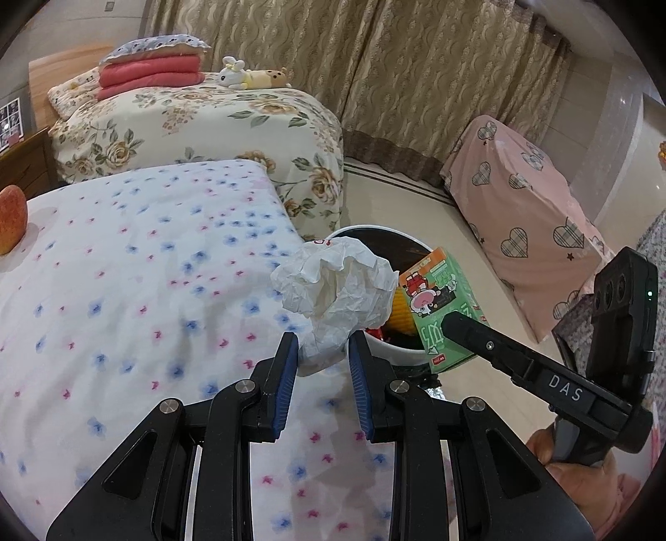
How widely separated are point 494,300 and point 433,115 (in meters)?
1.463

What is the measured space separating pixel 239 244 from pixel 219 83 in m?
1.223

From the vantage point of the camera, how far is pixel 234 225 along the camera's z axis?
26.2cm

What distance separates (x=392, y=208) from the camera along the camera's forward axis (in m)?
1.502

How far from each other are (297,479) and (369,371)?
3.84 inches

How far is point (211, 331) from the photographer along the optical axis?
0.570ft

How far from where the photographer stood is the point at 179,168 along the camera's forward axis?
327mm

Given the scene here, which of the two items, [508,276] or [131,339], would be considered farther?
[508,276]

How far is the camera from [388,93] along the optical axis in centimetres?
152.4

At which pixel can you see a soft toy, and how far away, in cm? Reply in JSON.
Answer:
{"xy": [250, 79], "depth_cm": 97.3}

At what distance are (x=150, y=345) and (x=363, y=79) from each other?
196.6 centimetres

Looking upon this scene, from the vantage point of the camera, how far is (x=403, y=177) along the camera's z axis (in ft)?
6.441

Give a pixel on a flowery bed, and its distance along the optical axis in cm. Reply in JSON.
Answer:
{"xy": [200, 125], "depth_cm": 72.5}

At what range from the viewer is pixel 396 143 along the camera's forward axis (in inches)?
71.28

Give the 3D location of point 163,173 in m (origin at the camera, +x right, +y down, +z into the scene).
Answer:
(-0.232, -0.148, 0.309)

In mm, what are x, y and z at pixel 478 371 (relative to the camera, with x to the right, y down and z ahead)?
(622, 385, 818)

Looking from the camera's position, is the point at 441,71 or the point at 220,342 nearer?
the point at 220,342

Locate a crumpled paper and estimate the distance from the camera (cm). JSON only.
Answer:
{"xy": [337, 300], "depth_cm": 10.6}

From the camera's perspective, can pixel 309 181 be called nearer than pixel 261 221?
No

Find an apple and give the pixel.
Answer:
[11,219]

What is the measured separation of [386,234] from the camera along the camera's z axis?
36.4 centimetres
